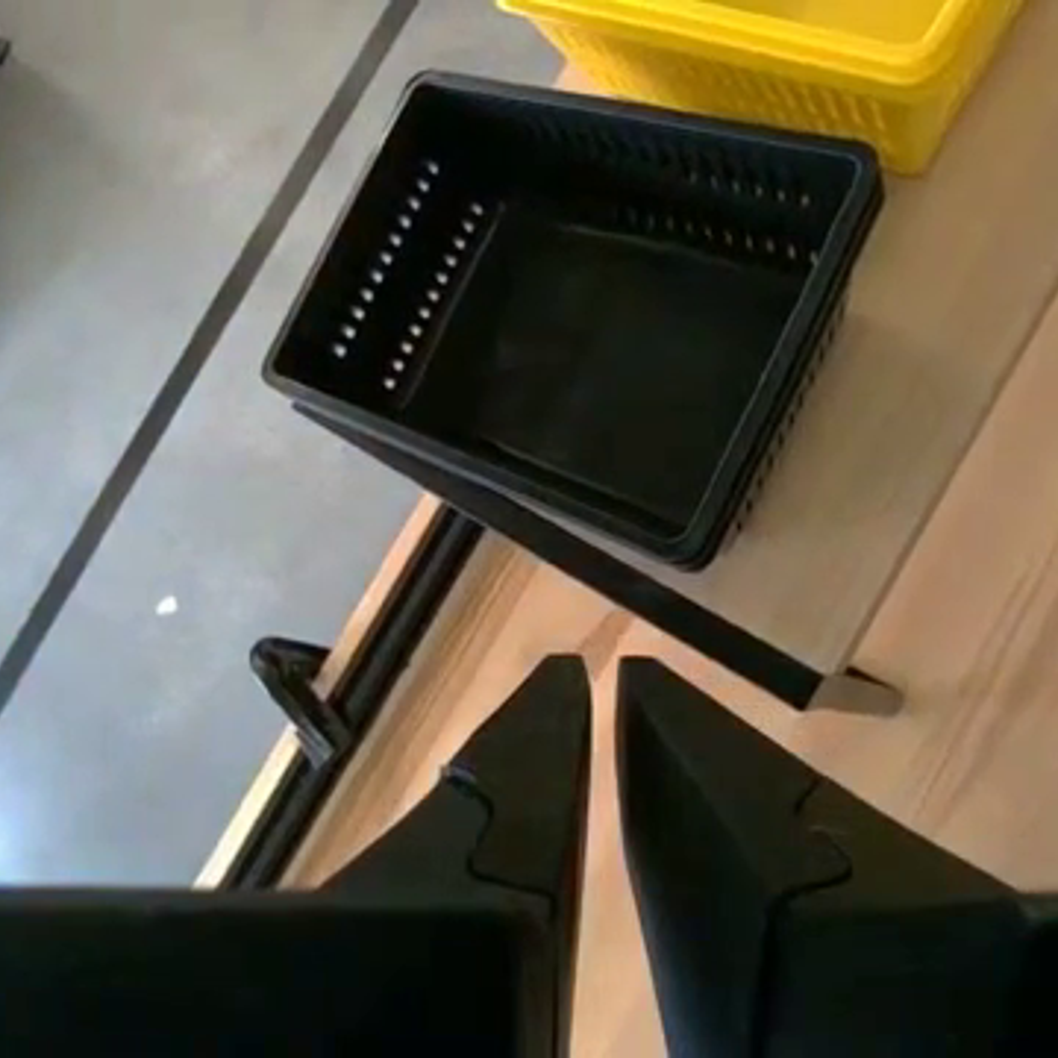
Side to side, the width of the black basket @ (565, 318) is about 12.2 cm.
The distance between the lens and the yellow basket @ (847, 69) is 25.7 cm.
